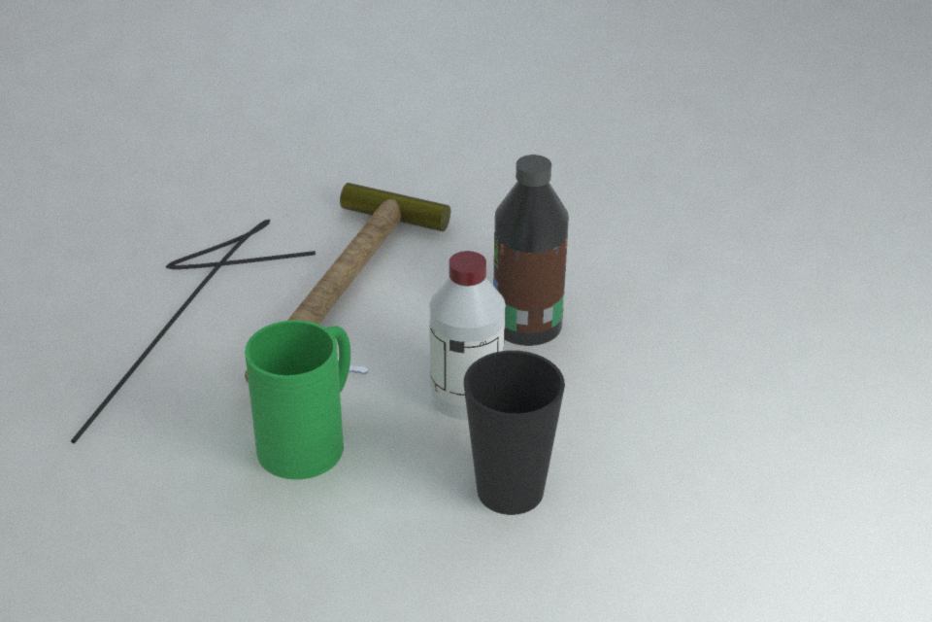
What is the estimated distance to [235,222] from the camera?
141.8 centimetres

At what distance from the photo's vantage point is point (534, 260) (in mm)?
1208

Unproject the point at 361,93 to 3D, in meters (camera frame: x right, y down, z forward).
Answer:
(-0.120, -0.250, 1.628)

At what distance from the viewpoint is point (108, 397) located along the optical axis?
3.938 feet

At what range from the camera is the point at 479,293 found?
44.33 inches

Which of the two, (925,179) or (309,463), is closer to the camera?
(309,463)

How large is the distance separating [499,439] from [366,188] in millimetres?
455

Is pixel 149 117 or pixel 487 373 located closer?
pixel 487 373

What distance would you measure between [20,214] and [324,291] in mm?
359

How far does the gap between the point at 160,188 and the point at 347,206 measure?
20.3 centimetres

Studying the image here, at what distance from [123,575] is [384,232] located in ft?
1.510

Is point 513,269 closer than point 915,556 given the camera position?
No

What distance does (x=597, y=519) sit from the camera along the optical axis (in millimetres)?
1096

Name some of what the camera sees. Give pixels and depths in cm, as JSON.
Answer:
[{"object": "mug", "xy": [299, 401], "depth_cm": 108.0}]

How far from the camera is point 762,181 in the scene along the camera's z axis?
1.484 meters

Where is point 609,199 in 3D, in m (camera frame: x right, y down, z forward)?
(0.147, -0.114, 1.454)

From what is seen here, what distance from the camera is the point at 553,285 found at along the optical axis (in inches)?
48.52

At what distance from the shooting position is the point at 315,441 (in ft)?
3.640
